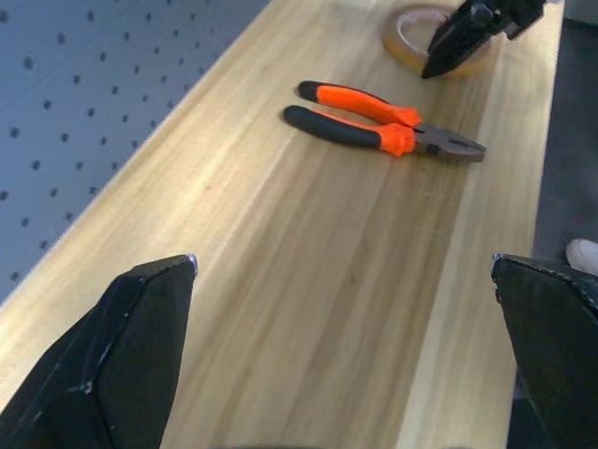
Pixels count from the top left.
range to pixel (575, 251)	40 inches.
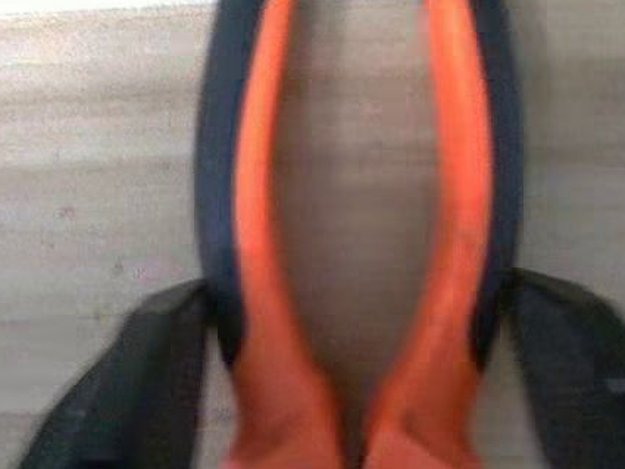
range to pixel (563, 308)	3 inches.
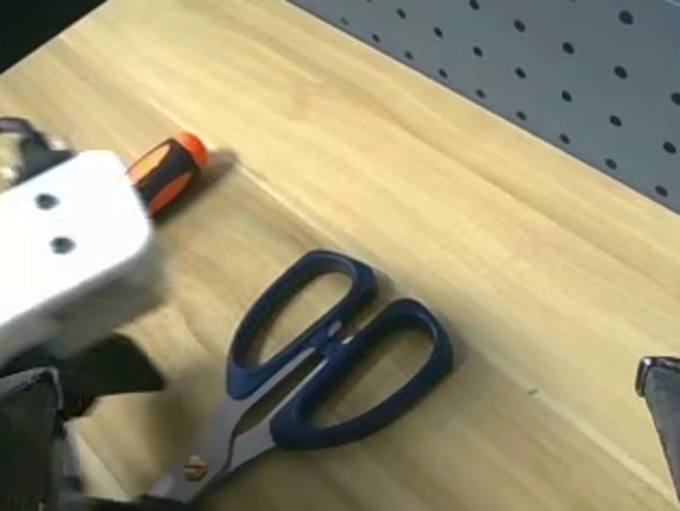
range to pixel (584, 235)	14 inches.
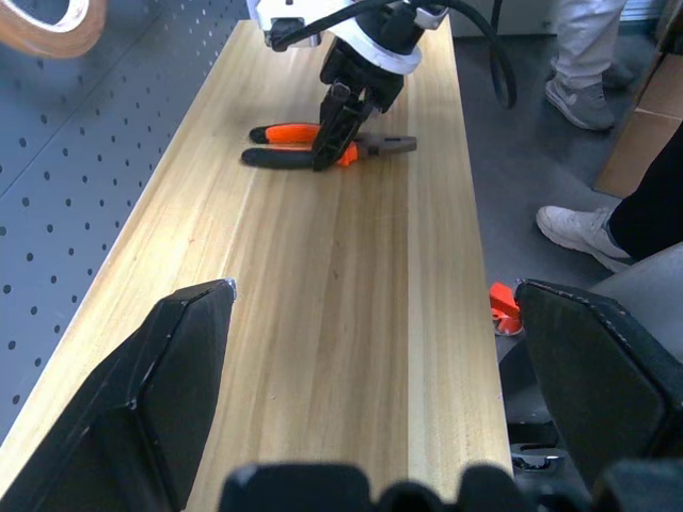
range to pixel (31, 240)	10 inches.
